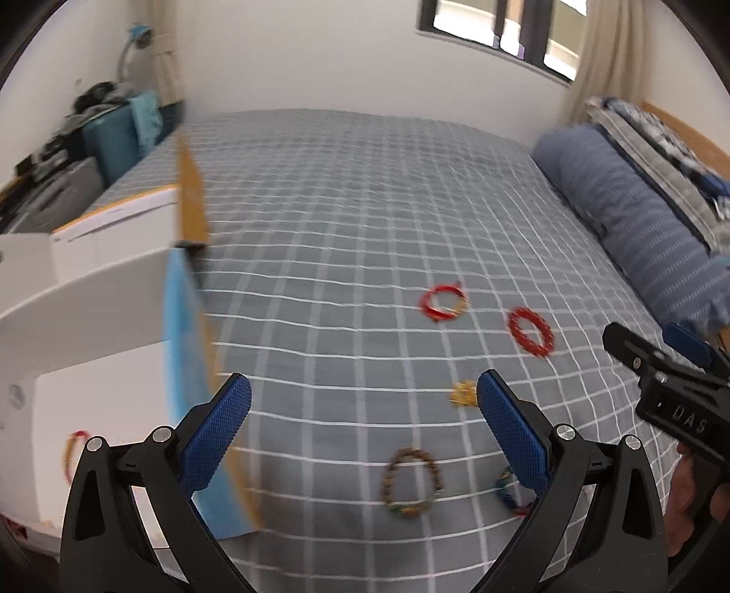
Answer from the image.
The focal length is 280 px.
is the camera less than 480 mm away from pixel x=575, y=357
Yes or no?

yes

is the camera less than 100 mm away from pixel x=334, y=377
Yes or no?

no

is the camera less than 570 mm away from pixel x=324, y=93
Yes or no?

no

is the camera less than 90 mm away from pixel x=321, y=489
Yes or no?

no

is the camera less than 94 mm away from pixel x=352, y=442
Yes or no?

no

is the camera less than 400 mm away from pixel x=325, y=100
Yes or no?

no

